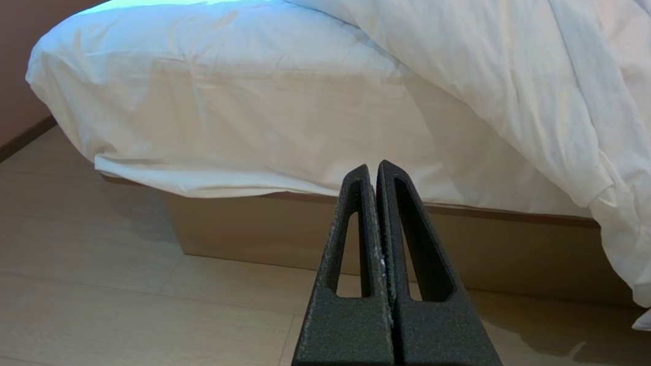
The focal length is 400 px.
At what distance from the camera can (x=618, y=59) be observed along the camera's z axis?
1.526 ft

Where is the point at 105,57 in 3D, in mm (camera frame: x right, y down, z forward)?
(-384, -221, 713)

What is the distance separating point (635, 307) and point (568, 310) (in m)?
0.144

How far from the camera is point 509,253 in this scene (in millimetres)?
803

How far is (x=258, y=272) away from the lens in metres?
0.986

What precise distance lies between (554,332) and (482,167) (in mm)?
444

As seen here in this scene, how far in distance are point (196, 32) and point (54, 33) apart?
0.935ft

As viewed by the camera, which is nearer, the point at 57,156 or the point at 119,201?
the point at 119,201

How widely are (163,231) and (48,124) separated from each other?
0.908 m

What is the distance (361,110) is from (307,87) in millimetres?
92

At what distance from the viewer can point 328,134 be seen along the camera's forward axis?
26.11 inches

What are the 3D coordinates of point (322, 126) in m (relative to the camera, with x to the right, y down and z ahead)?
(-0.003, -0.092, 0.658)

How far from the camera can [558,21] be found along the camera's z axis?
476 mm

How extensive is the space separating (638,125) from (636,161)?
0.125ft

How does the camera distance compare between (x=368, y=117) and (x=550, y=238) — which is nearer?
(x=368, y=117)

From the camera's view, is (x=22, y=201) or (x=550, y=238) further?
(x=22, y=201)

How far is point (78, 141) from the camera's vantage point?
0.824 m

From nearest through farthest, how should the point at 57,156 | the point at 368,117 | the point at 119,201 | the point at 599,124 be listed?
the point at 599,124 < the point at 368,117 < the point at 119,201 < the point at 57,156

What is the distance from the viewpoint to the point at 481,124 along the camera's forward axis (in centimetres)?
59.1

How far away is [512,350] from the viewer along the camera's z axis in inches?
30.73

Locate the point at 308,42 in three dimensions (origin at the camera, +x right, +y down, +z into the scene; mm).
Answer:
(-25, -224, 640)

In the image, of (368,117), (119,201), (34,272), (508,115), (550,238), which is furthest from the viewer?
(119,201)

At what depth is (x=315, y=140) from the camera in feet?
2.207
